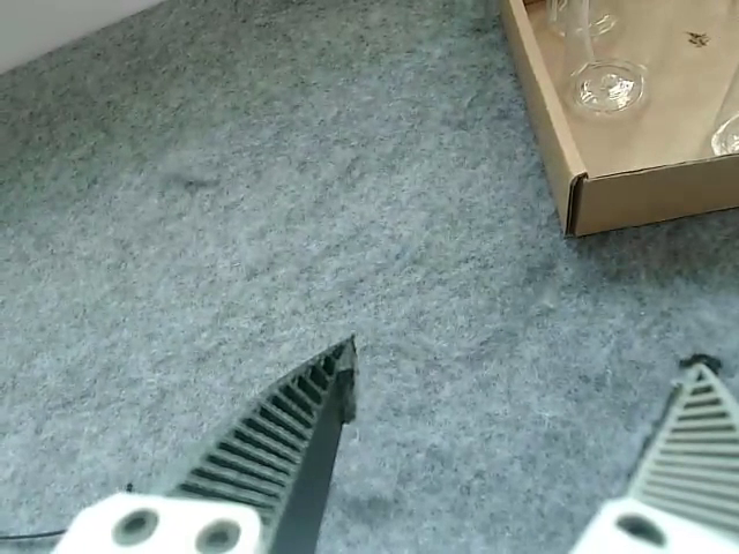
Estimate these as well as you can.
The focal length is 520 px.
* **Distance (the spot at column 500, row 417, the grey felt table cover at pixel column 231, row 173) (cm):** 18.9
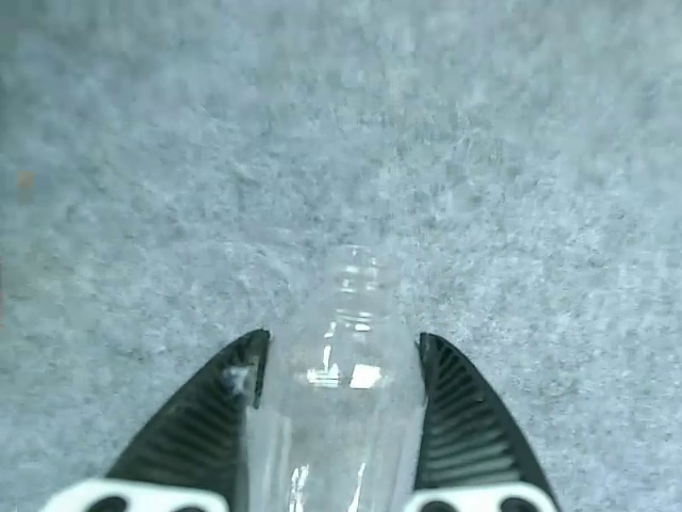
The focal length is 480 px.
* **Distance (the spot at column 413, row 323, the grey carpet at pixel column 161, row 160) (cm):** 9.7
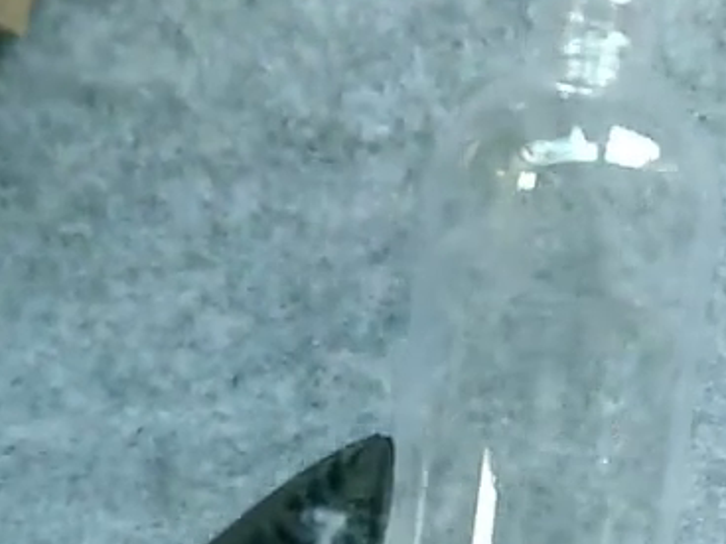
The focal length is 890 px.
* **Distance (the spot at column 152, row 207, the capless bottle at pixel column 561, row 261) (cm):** 6.5
